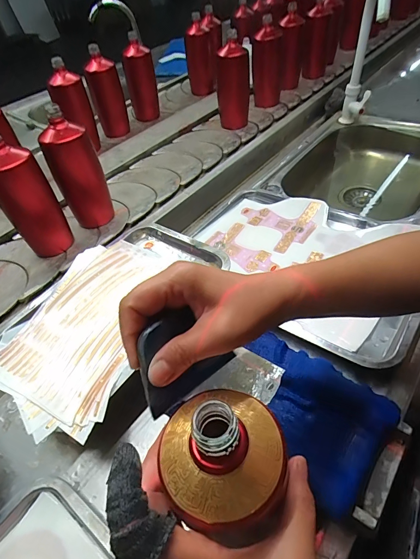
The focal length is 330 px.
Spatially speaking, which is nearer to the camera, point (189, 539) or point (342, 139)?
point (189, 539)

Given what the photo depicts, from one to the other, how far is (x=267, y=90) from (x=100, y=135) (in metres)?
0.51

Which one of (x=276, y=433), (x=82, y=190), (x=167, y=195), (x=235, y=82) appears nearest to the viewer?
(x=276, y=433)

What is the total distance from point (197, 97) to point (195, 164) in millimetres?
512

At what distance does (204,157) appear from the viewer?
2.664 ft

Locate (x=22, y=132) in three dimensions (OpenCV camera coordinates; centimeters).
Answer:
(-64.4, -50.5, 114.4)

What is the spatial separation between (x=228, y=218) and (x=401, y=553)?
52.5 cm

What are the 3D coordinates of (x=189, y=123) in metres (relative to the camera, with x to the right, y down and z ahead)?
(-0.059, -0.437, 0.934)

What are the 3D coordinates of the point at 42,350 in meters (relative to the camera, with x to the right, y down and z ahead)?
(-0.213, 0.090, 0.425)

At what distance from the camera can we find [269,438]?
0.655ft

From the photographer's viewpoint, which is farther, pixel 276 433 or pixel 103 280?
pixel 103 280

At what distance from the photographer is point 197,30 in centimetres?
111.3

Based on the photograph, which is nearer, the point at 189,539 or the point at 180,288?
the point at 189,539

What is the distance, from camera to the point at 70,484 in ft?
1.16

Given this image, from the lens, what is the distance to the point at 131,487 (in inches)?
6.80

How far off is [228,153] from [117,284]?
479 mm

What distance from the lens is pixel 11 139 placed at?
705 millimetres

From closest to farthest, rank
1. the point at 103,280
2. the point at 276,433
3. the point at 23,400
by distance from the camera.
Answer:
the point at 276,433 → the point at 23,400 → the point at 103,280

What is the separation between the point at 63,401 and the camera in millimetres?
365

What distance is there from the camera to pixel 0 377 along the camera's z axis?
1.273 ft

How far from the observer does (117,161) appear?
2.692ft

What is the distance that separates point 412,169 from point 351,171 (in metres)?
0.14

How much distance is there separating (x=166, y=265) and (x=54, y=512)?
323 mm
